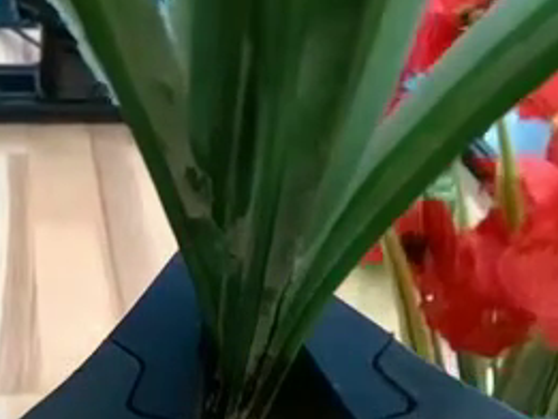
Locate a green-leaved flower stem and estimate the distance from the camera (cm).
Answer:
(231,112), 7.2 cm

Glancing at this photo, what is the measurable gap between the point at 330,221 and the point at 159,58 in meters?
0.026

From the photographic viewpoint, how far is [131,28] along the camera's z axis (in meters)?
0.066

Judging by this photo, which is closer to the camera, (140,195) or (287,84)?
(287,84)

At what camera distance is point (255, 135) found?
0.240 feet

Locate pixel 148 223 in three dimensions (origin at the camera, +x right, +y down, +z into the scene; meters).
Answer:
(-0.101, 0.010, 0.527)

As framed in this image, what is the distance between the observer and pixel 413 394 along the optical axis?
0.220ft

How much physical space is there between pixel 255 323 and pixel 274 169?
0.019 meters

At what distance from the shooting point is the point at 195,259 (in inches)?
3.12

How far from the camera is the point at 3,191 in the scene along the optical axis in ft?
1.693

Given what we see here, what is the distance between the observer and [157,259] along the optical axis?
0.498m

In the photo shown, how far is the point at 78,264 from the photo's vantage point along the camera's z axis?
477 mm

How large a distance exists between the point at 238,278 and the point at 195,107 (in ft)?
0.068

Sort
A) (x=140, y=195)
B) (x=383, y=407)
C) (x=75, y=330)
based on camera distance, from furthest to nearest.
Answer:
(x=140, y=195), (x=75, y=330), (x=383, y=407)

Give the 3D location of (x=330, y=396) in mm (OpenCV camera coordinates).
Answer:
(5, 18, 70)

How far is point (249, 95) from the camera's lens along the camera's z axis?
7.1 cm

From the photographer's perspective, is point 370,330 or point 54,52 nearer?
point 370,330
